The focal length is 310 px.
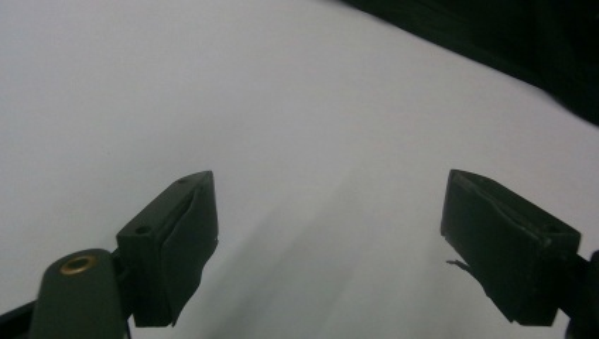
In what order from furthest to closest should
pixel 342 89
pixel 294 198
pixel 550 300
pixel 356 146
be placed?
1. pixel 342 89
2. pixel 356 146
3. pixel 294 198
4. pixel 550 300

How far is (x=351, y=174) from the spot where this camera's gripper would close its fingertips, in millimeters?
48

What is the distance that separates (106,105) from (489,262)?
19.0 cm

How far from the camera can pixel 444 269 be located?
134 mm

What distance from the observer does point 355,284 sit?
0.414ft

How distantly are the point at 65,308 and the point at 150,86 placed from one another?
0.514ft

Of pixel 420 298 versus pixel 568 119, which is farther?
pixel 568 119

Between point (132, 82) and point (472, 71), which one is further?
point (472, 71)

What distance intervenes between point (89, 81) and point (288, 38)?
0.132 meters

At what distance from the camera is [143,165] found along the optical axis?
0.489 ft

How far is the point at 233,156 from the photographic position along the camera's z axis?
0.518ft

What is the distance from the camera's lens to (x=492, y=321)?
0.404 feet

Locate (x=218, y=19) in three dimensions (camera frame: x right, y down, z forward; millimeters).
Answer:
(-61, -113, 229)

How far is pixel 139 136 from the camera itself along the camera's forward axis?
0.159 meters

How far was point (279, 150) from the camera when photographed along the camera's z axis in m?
0.163

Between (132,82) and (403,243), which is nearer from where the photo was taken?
(403,243)

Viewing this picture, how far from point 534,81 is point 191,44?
0.249 metres

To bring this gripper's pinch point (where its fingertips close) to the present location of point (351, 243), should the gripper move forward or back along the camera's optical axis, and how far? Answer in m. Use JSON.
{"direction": "forward", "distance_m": 0.023}

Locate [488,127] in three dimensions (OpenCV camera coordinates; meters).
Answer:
(0.117, -0.026, 0.190)

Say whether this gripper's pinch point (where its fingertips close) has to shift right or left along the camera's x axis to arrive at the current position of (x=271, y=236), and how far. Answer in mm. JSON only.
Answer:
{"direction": "left", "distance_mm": 22}

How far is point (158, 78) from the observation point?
0.610 ft

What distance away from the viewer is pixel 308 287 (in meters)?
0.124

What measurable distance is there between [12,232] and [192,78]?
0.382ft

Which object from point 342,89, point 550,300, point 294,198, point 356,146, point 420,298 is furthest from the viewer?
point 342,89

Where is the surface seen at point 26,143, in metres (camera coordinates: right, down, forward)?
(-0.134, -0.013, 0.149)

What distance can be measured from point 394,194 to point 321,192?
37mm

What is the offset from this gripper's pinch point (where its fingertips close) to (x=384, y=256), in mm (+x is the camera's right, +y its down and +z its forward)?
(28, 31, 21)
